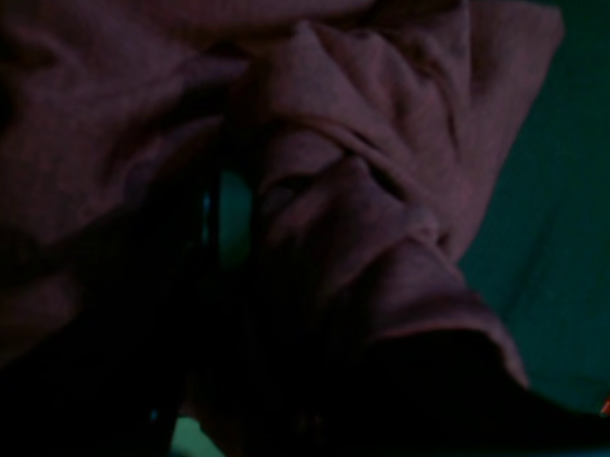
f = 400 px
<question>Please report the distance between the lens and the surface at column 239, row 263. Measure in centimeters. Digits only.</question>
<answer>9</answer>
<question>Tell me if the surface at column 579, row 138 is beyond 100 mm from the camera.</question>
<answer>Yes</answer>
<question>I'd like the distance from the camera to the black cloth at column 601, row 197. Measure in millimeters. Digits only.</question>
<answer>306</answer>
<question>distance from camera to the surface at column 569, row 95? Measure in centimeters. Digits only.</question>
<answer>23</answer>
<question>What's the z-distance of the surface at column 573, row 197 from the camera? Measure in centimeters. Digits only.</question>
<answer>28</answer>
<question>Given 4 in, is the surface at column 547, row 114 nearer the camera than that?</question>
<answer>No</answer>
